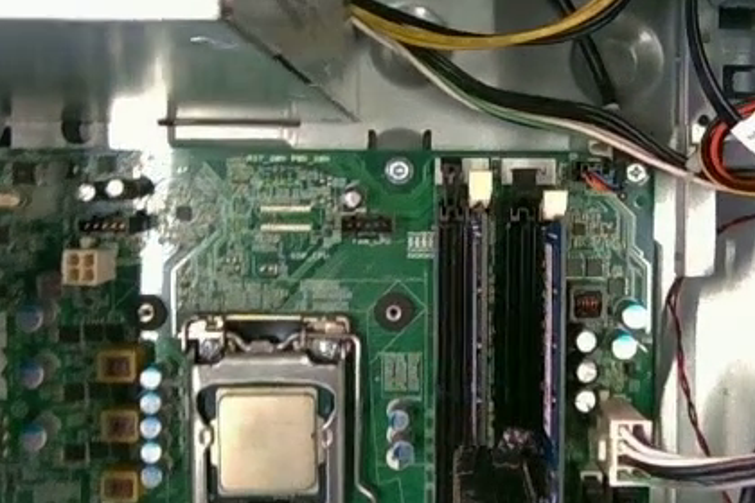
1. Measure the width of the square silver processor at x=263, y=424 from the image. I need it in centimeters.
3.1
